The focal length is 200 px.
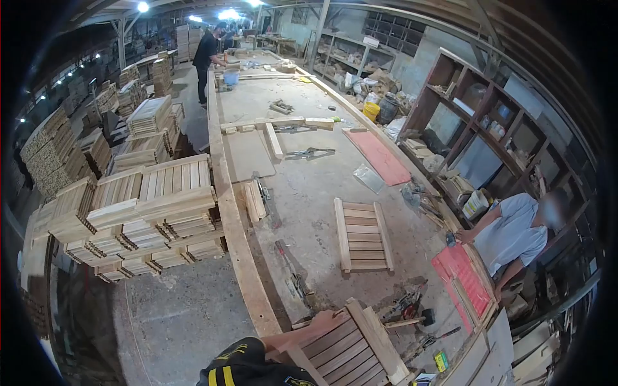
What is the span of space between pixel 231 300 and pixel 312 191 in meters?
0.995

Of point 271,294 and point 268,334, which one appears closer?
point 268,334

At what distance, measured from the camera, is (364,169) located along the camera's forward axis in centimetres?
133.6

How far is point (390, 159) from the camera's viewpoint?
1503 mm

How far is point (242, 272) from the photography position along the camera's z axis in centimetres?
72.5

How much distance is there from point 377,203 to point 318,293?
671 millimetres

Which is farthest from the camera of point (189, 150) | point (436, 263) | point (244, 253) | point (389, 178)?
point (189, 150)

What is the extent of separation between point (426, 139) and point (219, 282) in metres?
3.725

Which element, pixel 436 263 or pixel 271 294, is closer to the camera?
pixel 271 294

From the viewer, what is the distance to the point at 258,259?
2.714 ft

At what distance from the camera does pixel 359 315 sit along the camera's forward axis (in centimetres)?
59.4

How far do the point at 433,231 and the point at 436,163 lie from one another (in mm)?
1951

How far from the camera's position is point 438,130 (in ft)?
10.455

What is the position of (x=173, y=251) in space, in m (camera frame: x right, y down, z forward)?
(-0.909, 0.351, 1.075)

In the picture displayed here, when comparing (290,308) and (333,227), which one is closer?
(290,308)

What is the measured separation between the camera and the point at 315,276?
83.6 centimetres

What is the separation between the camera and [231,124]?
1366 millimetres

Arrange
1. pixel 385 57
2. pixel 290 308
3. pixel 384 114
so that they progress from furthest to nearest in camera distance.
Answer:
pixel 385 57 > pixel 384 114 > pixel 290 308

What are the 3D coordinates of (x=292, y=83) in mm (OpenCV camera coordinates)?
(-208, -1456, 2176)

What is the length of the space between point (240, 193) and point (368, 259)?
0.744 meters

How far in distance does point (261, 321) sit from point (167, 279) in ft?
3.521

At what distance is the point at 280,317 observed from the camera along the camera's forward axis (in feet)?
2.219

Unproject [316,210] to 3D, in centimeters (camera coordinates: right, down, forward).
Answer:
(4.2, 6.1, 105.6)
